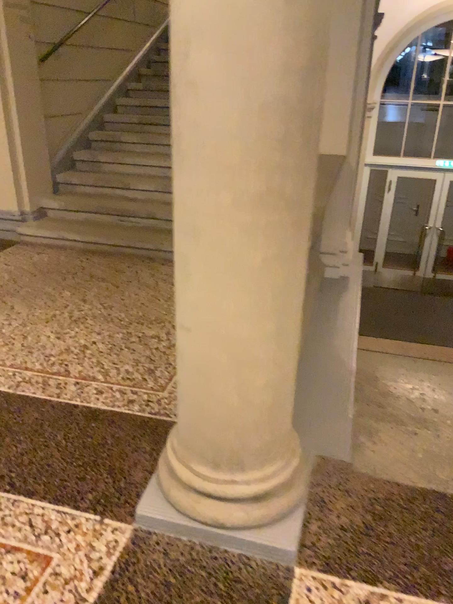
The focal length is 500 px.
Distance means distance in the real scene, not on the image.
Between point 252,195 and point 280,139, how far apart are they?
0.47 feet

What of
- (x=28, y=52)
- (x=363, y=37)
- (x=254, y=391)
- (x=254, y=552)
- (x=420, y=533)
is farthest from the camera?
(x=28, y=52)

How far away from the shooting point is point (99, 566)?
152cm

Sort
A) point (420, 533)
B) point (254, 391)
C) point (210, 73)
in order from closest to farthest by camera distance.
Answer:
point (210, 73), point (254, 391), point (420, 533)

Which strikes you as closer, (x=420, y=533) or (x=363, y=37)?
(x=420, y=533)

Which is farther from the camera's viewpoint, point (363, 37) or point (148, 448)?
point (363, 37)

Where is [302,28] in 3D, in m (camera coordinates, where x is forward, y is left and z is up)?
(1.07, -0.16, 0.57)

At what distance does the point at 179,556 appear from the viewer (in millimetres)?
1562

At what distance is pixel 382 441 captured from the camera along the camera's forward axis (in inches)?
82.9

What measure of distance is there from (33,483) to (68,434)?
28 centimetres

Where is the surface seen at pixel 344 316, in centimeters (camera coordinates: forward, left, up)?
(313, -74, -13)

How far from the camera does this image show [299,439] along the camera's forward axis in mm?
2039

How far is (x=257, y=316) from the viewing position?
4.38 ft

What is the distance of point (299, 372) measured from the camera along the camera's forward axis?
253 cm

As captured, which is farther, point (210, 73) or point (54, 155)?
point (54, 155)

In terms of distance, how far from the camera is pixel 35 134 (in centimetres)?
423

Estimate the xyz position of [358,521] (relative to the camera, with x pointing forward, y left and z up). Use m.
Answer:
(1.70, -0.45, -0.76)

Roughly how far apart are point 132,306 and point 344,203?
1665mm

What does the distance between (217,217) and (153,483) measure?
3.32 ft

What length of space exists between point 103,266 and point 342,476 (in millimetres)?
2582

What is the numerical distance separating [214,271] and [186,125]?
37cm

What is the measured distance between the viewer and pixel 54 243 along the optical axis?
4.26m

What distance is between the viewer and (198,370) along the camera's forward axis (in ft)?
4.76
